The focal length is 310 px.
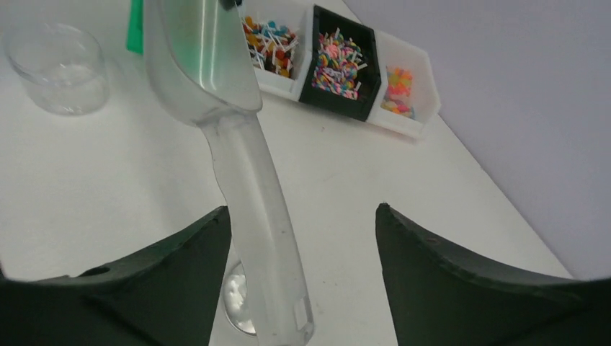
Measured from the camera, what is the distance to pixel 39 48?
36.9cm

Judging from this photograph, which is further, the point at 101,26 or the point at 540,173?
the point at 540,173

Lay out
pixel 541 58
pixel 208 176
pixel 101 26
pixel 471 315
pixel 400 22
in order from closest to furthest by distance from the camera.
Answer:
pixel 471 315 < pixel 208 176 < pixel 101 26 < pixel 541 58 < pixel 400 22

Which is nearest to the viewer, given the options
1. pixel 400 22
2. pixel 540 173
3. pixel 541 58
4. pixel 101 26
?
pixel 101 26

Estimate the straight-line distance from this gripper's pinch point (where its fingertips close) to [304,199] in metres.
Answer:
0.277

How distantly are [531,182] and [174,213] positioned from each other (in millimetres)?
602

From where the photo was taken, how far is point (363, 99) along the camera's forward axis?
515mm

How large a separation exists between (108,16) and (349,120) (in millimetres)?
396

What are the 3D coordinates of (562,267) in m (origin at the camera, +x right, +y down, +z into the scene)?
(0.470, 0.169, 0.565)

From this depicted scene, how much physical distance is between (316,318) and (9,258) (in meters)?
0.303

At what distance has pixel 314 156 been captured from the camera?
0.469 m

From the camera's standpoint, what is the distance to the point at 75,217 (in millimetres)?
312

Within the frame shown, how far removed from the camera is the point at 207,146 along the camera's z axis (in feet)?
1.337

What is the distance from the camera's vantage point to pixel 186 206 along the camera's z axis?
1.180 feet

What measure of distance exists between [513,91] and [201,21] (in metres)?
0.561

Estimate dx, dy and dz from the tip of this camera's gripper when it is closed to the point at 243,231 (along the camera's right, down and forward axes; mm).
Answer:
(-31, 12, 14)

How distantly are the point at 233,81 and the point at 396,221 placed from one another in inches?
4.35

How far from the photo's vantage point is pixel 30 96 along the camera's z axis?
13.50 inches

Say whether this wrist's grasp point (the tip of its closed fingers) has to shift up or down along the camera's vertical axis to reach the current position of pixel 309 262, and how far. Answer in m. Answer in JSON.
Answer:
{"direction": "down", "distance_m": 0.090}

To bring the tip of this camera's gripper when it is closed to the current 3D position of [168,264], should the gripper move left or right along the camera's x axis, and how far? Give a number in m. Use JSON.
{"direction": "left", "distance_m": 0.035}

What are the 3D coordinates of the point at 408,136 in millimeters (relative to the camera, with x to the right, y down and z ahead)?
(191, -73, 577)

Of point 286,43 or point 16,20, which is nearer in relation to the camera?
point 16,20

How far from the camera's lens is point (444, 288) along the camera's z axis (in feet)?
0.250

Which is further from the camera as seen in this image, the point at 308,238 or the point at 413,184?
the point at 413,184

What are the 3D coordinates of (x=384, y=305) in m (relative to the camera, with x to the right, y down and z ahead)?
(0.100, 0.165, 0.395)

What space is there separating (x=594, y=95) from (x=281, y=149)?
0.470 meters

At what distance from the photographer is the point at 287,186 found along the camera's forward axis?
16.77 inches
